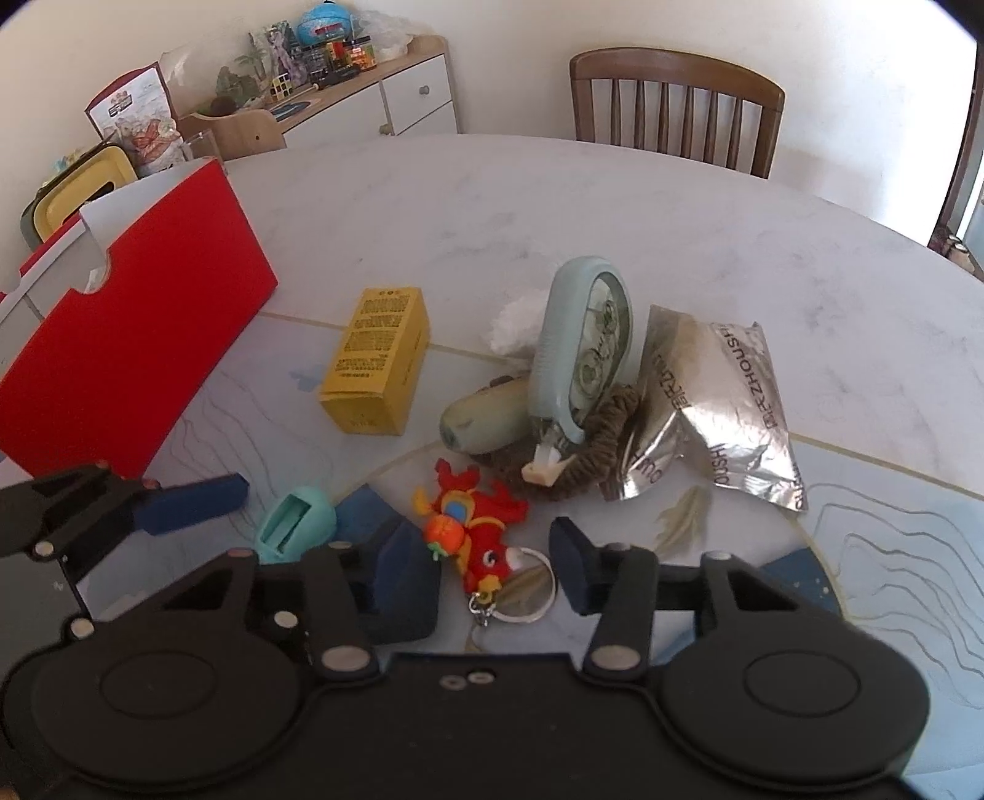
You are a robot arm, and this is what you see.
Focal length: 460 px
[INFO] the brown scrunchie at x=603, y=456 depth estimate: 16.3 cm
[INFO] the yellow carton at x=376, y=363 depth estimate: 19.4 cm
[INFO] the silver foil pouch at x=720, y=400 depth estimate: 15.2 cm
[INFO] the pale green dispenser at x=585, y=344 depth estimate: 16.6 cm
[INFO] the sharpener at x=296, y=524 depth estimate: 16.6 cm
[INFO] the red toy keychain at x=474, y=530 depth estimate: 16.2 cm
